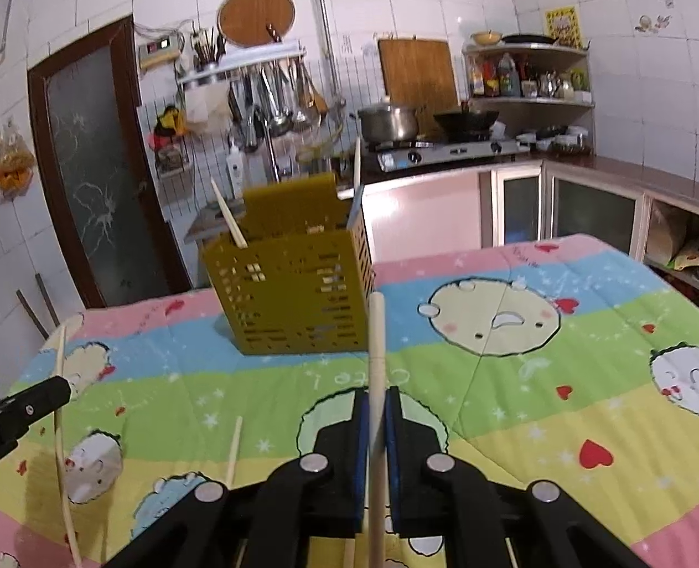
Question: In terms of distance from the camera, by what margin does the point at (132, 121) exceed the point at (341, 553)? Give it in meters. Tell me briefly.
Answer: Just about 1.09 m.

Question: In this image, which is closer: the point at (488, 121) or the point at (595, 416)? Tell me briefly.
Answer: The point at (595, 416), I think.

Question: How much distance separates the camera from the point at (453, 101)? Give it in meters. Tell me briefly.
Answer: The depth is 1.67 m.

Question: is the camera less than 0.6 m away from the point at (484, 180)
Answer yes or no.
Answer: No

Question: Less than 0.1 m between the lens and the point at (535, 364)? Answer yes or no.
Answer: No

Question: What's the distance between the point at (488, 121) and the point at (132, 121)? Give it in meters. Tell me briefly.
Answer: Estimated: 1.67 m.

